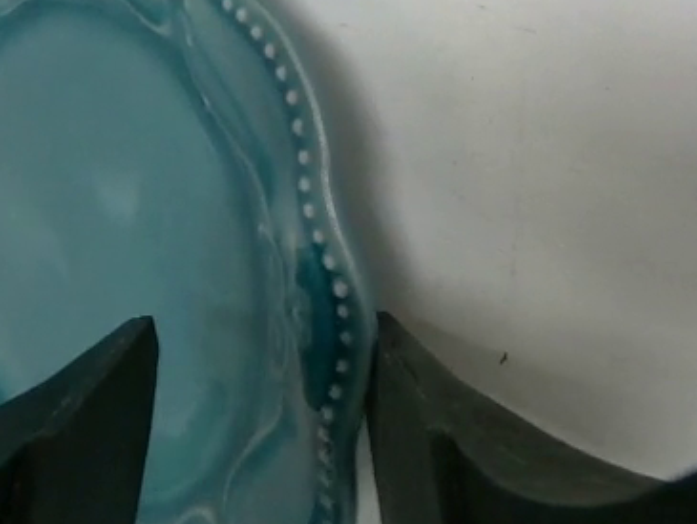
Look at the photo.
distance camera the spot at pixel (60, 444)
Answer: 8.5 centimetres
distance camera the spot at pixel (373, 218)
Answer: 14.4 centimetres
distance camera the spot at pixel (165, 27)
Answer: 14.5 centimetres
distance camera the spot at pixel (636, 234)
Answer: 11.6 centimetres
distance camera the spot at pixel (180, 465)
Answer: 17.4 centimetres
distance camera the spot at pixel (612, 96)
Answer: 11.4 centimetres
